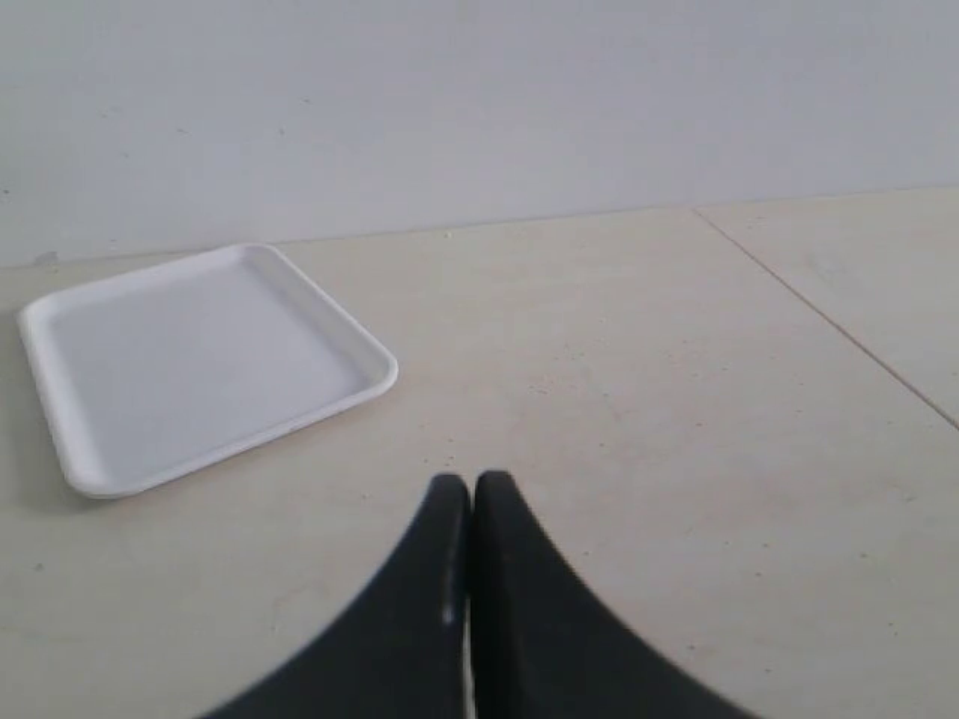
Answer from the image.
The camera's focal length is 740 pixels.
Distance from the claw tips to the tray near (177, 366) is estimated at 43.0 cm.
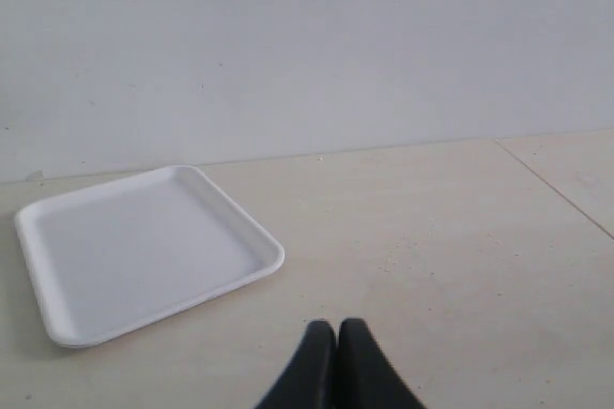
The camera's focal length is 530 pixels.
Distance from the claw tips to the tray near (124, 254) is estimated at 43.2 cm.
